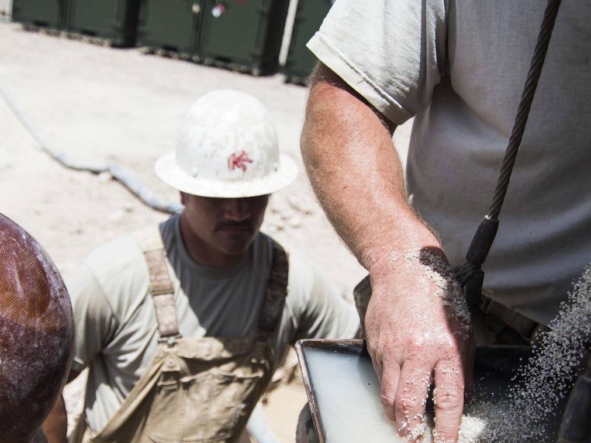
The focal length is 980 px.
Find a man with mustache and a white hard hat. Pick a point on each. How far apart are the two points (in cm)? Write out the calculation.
Man with mustache: pixel (184, 379), depth ~ 192.9 cm
White hard hat: pixel (227, 149), depth ~ 193.1 cm
Difference across the image ~ 46.3 cm
Depth difference = 193.1 - 192.9 = 0.2 cm
Straight-line distance = sqrt(difference across the image**2 + depth difference**2) = sqrt(46.3**2 + 0.2**2) = 46.3 cm
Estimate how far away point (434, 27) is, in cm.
136.7
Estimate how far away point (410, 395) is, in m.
1.16
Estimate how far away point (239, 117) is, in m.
1.96
